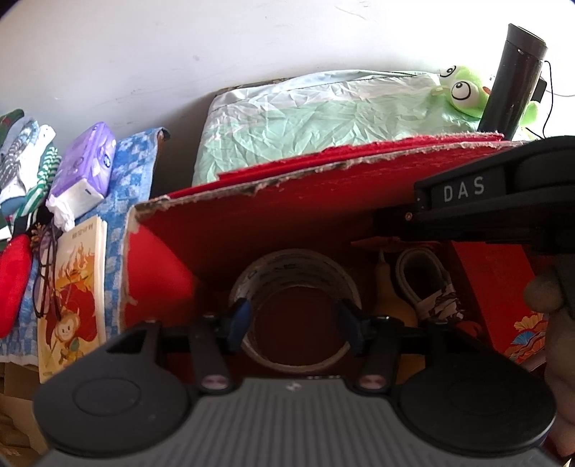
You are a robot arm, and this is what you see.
Which lies at a shorter distance from the camera: pixel (434,127) or the tape roll located at (298,266)?
Answer: The tape roll located at (298,266)
Answer this for the image: pixel (348,140) closer to the camera than the red box located at (287,215)? Write 1 for yes and 0 for no.
Answer: 0
Are the camera and pixel (380,182) separated by more than 10 inches? Write 1 for yes and 0 for no.
Answer: 0
